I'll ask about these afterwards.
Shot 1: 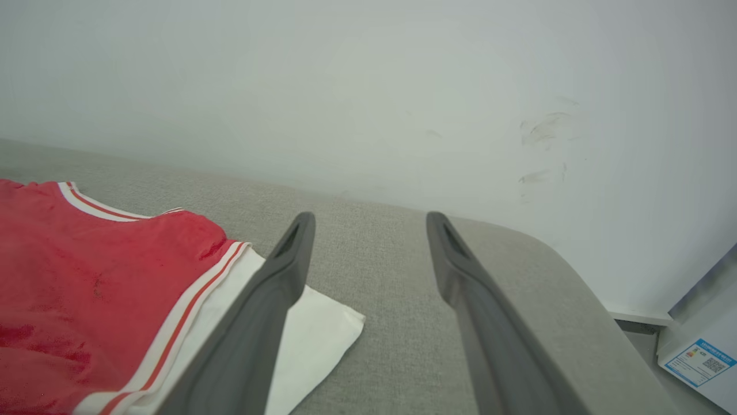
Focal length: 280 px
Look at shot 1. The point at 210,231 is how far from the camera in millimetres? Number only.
260
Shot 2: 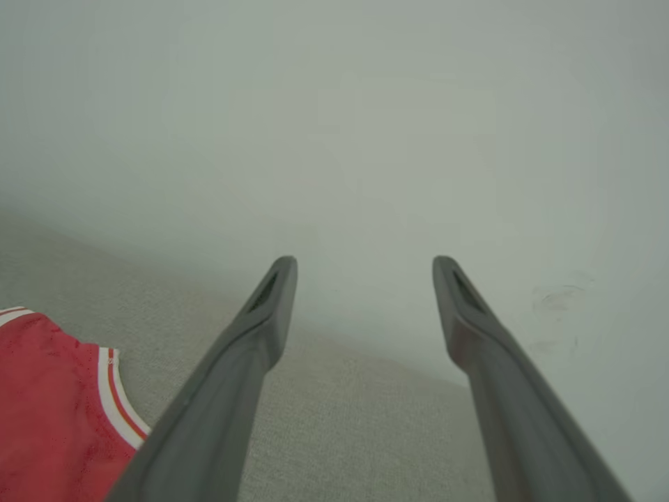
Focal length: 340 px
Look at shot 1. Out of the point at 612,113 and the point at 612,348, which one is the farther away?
point at 612,113
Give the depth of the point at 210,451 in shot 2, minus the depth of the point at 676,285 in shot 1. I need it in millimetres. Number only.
-597
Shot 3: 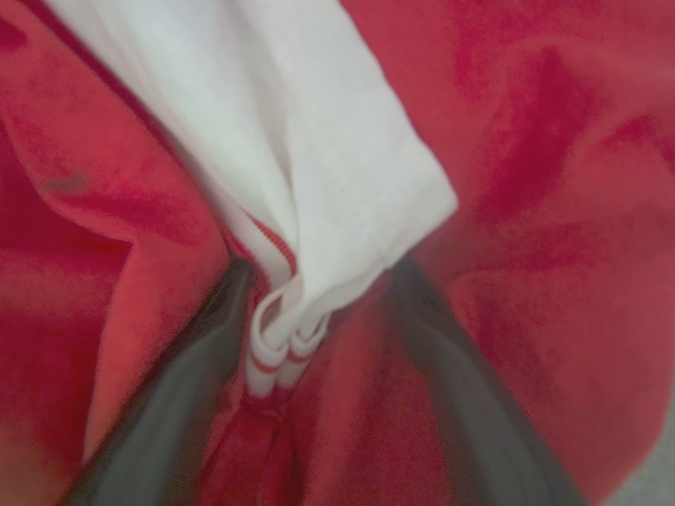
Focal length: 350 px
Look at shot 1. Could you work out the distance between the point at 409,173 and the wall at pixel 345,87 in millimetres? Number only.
198
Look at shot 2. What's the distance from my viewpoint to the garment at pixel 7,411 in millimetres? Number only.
228
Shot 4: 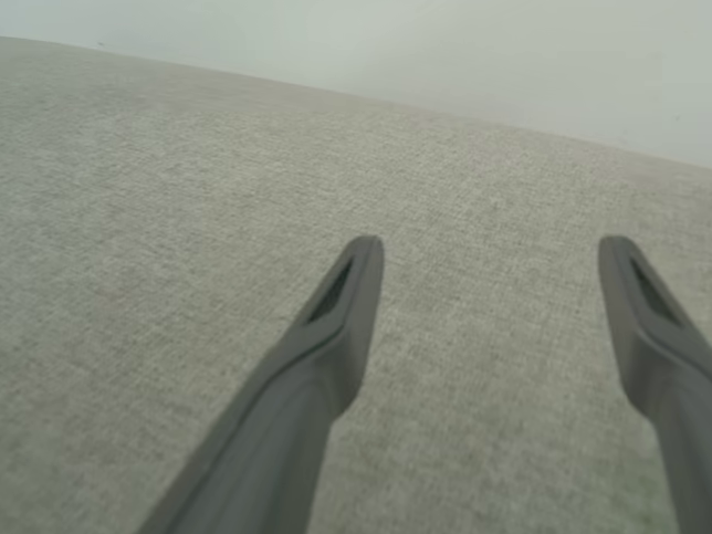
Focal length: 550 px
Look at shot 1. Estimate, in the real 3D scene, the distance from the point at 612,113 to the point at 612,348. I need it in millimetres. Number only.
417
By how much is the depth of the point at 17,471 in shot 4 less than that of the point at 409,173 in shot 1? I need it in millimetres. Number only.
430
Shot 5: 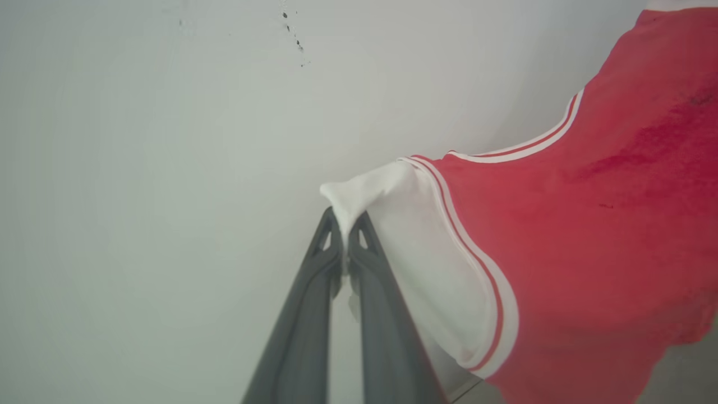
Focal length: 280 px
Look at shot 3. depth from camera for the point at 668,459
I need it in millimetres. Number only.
89
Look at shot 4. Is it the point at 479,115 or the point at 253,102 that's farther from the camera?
point at 479,115
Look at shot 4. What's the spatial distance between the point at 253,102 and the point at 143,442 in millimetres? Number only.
231
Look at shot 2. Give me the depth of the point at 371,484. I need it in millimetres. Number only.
277
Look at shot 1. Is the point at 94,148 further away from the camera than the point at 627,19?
Yep
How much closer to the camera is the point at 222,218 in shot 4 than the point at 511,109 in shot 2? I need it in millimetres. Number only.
266
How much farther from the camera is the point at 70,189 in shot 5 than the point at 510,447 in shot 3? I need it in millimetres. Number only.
199
